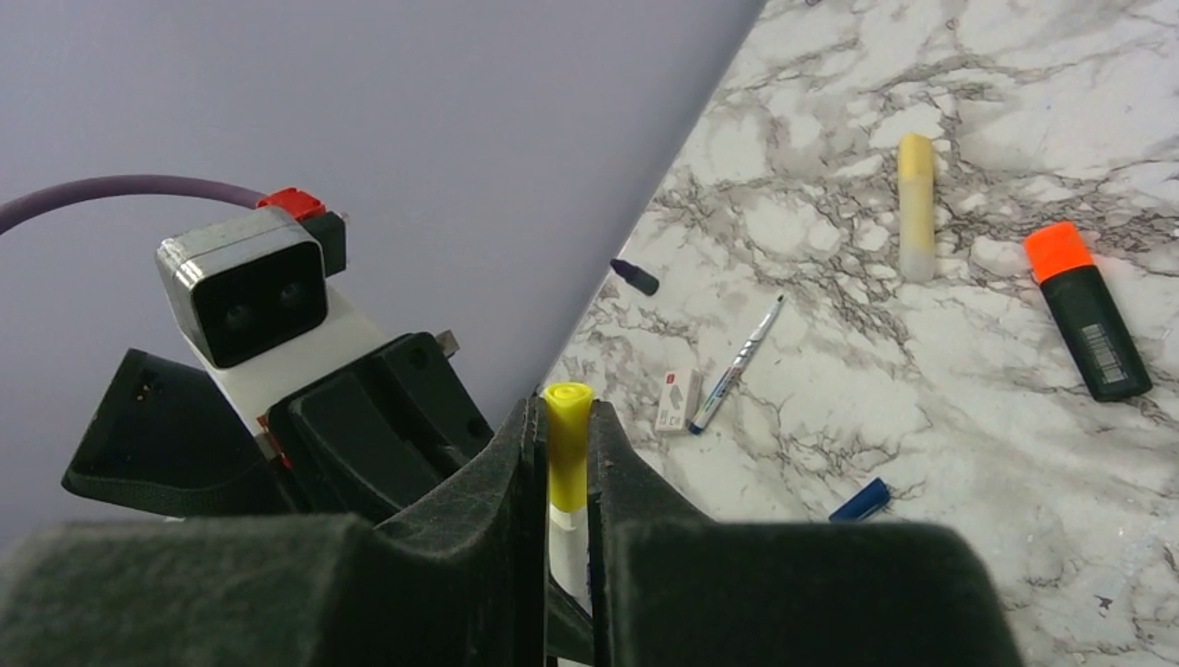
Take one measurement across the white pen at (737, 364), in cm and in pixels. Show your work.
Actual size ≈ 13.0 cm
Edge pixels: (691, 432), (782, 302)
Size in the image = √((782 - 691)² + (432 - 302)²) = 159 px
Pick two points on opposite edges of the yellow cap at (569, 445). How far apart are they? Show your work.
Actual size ≈ 2.9 cm
Edge pixels: (569, 382), (569, 512)
Size in the image = 512 - 382 = 130 px
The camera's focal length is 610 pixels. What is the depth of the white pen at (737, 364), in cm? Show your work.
Depth = focal length · actual size / size in the image = 610 · 13.0 / 159 = 49.9 cm
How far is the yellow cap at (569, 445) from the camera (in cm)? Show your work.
Depth = focal length · actual size / size in the image = 610 · 2.9 / 130 = 13.6 cm
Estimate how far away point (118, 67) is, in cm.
48.4
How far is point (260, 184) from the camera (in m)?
0.557
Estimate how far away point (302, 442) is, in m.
0.189
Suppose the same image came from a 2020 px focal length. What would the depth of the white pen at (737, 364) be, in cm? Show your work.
Depth = focal length · actual size / size in the image = 2020 · 13.0 / 159 = 165.2 cm
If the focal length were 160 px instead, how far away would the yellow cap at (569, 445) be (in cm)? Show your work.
Depth = focal length · actual size / size in the image = 160 · 2.9 / 130 = 3.6 cm
